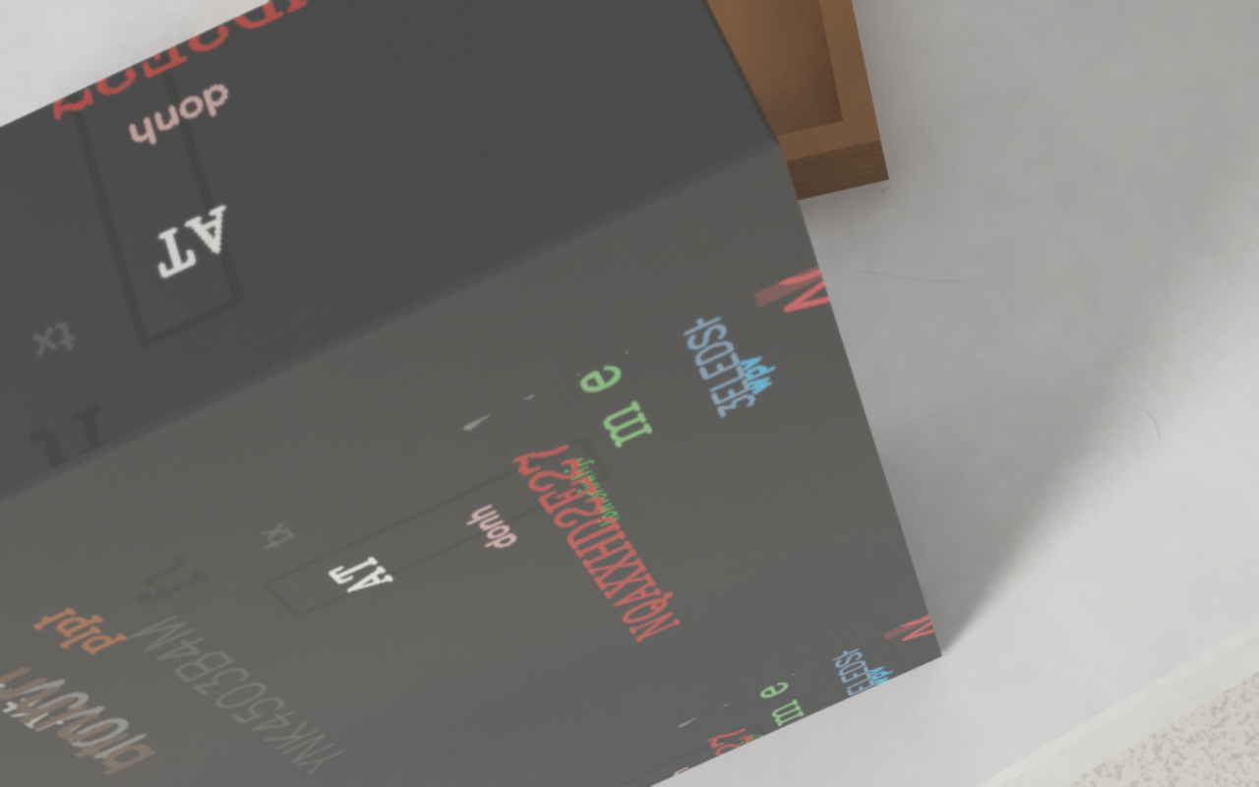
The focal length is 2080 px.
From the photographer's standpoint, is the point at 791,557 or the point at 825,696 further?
the point at 825,696

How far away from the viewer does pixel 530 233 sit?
0.889ft

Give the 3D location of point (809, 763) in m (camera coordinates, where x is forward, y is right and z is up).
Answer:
(0.444, 0.038, -0.079)

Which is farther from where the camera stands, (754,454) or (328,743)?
(328,743)

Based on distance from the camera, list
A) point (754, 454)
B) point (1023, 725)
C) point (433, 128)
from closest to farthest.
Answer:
point (433, 128) < point (754, 454) < point (1023, 725)

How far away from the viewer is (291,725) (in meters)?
0.360

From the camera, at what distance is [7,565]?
286 millimetres

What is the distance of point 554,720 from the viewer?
1.312ft

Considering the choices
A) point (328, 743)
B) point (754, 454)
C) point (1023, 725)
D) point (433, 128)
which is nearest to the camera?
point (433, 128)

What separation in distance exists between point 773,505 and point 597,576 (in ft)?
0.107

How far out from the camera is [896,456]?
0.470 m

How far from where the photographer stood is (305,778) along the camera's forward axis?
0.381 m

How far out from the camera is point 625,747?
425 mm

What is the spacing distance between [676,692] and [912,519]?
81 mm

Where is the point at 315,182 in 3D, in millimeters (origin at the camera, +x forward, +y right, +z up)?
(283, -43, 29)

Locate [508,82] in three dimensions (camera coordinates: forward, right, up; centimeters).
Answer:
(28.3, -1.7, 4.2)

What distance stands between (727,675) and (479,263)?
0.164 metres

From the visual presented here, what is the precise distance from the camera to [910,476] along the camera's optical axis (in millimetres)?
467

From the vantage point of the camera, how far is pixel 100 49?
0.581 metres

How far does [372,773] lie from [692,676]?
0.065m

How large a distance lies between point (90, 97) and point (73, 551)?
6.5 cm

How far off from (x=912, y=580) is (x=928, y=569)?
0.171 feet
